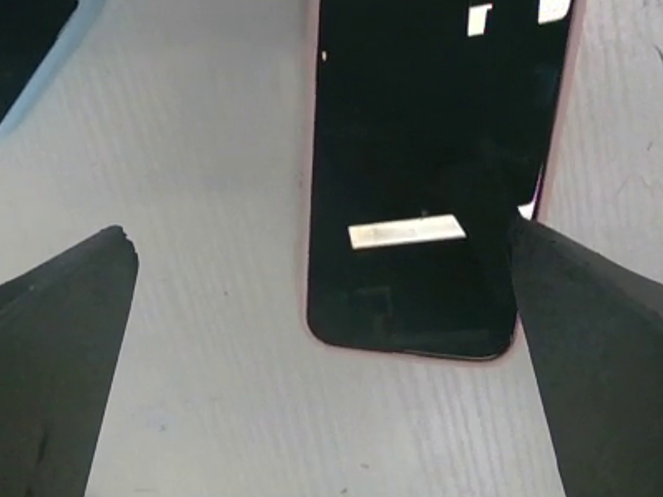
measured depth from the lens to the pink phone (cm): 19.3
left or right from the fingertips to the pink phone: right
